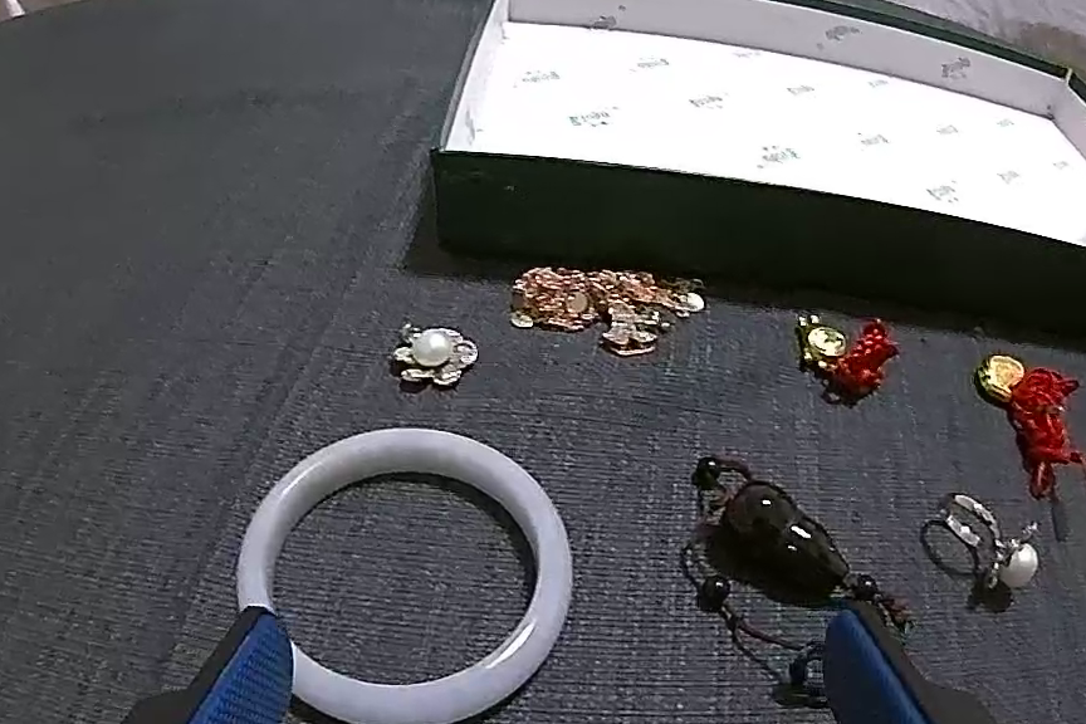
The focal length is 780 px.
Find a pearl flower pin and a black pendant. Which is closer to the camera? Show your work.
Pearl flower pin: pixel (436, 355), depth ~ 19.5 cm
Black pendant: pixel (767, 547), depth ~ 16.1 cm
Depths: 16.1 < 19.5
Answer: black pendant
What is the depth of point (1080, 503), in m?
0.185
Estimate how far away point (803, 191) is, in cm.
20.5
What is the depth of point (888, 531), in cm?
17.5
